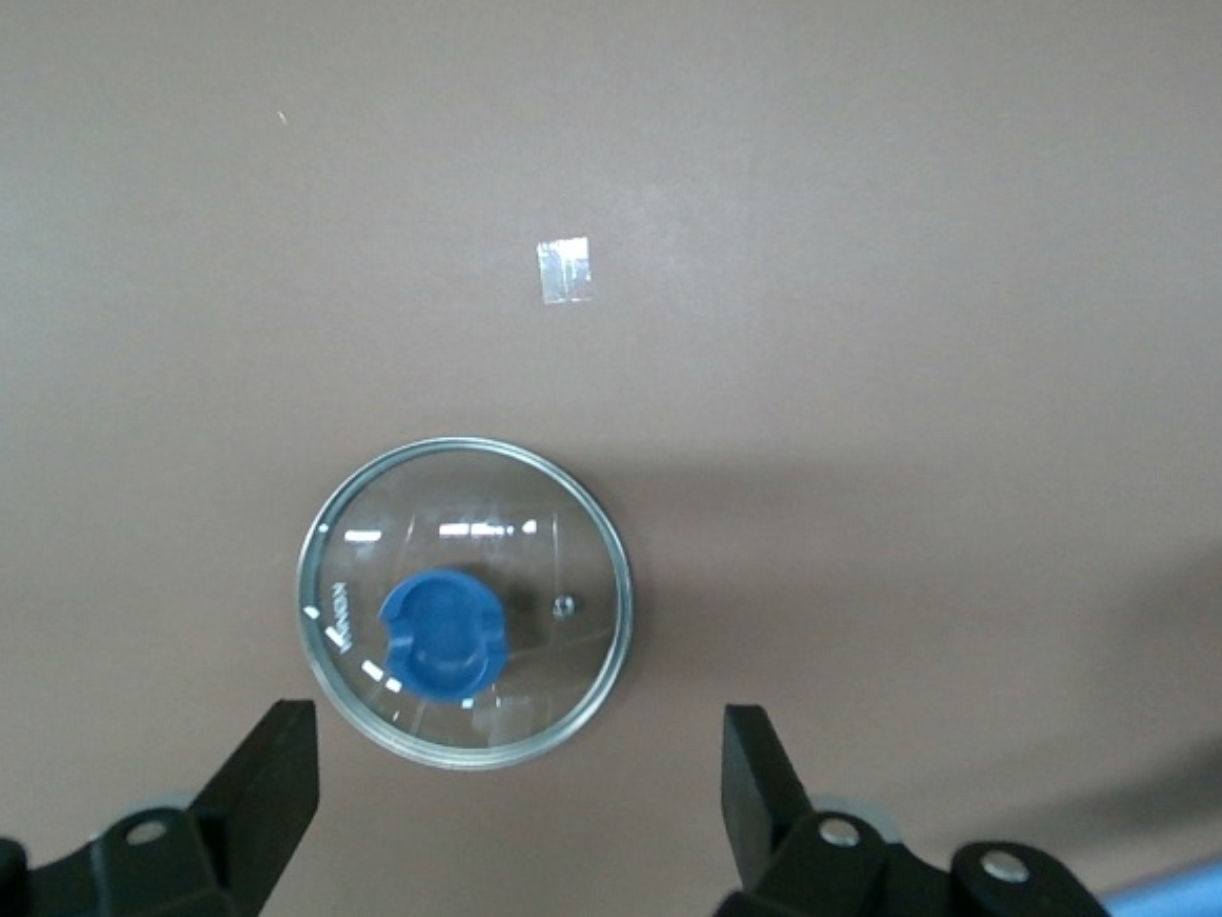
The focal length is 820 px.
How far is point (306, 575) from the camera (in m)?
0.419
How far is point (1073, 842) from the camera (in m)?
0.406
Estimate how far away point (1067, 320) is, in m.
0.382
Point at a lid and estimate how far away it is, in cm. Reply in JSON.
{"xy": [465, 579], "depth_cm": 36.9}
